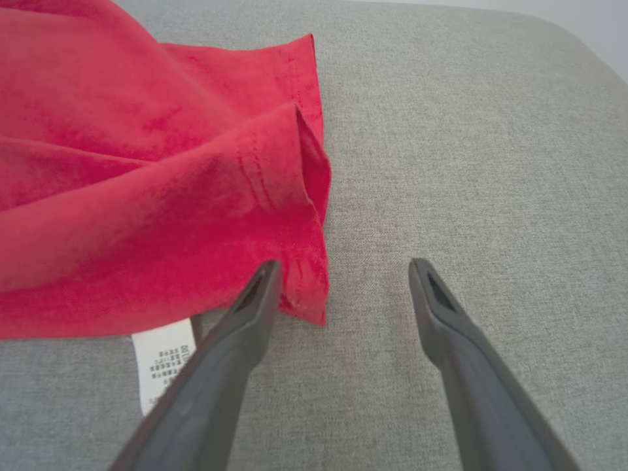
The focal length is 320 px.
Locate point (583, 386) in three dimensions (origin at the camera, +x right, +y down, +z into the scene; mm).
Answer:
(115, 64, 117)

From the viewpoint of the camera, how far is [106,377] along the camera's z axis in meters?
0.13

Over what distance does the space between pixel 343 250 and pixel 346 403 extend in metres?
0.07

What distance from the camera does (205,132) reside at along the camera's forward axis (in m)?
0.16

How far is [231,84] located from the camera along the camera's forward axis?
0.21 m

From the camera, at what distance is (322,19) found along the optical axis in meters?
0.28

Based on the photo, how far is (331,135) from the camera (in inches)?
7.46

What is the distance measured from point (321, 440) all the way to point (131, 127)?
157 mm

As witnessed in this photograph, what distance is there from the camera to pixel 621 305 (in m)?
0.13

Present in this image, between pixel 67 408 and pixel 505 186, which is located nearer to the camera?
pixel 67 408

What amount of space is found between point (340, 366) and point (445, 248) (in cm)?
7.5

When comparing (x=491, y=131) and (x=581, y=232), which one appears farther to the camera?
(x=491, y=131)

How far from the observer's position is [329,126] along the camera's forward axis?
0.636 ft

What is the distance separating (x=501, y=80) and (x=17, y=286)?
308mm

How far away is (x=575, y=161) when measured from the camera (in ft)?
0.60

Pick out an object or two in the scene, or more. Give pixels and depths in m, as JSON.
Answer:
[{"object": "garment", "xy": [100, 163], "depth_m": 0.143}, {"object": "mattress", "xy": [512, 209], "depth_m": 0.161}]

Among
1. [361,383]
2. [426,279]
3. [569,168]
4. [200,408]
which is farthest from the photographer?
[569,168]

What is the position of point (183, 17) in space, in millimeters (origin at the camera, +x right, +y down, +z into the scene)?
(-104, -175, 280)
